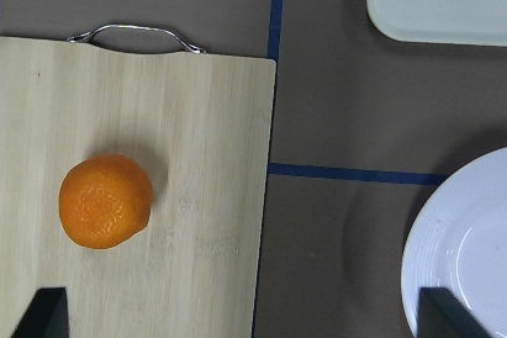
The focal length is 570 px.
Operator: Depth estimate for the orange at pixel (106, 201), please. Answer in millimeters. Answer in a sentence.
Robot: Measured from the camera, the orange at pixel (106, 201) is 421 millimeters away.
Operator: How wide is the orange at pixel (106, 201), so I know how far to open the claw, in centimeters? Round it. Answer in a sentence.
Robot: In reality, the orange at pixel (106, 201) is 7 centimeters wide.
